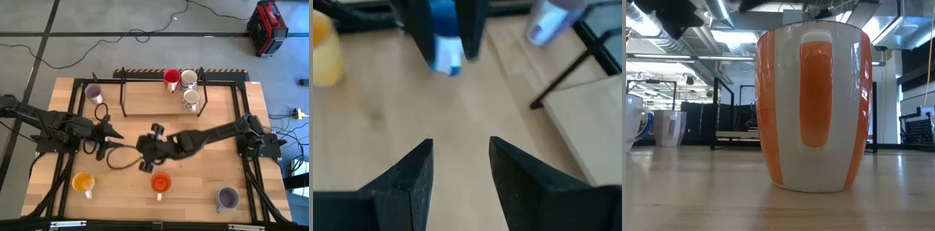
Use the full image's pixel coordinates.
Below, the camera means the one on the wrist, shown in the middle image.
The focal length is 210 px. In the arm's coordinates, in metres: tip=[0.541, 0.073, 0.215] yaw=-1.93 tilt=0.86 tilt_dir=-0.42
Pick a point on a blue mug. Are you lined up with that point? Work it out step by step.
Blue mug: at (443, 35)
Spot straight below the gripper: (437, 201)
Error right in the picture ≈ 0.005 m
Error up in the picture ≈ 0.232 m
Picture right, in the arm's axes = (cos(yaw), sin(yaw)) = (cos(-1.93), sin(-1.93)) = (-0.352, -0.936)
Picture up, in the arm's axes = (-sin(yaw), cos(yaw)) = (0.936, -0.352)
Move = error right × picture right + error up × picture up = 0.005 × (-0.352, -0.936) + 0.232 × (0.936, -0.352) = (0.215, -0.086) m
New position = tip + move = (0.541, 0.073) + (0.215, -0.086) = (0.756, -0.013) m
Length of the move = √(0.215² + (-0.086)²) = 0.232 m
Lined up (within 0.02 m)? 0.232 ≥ 0.02, so no
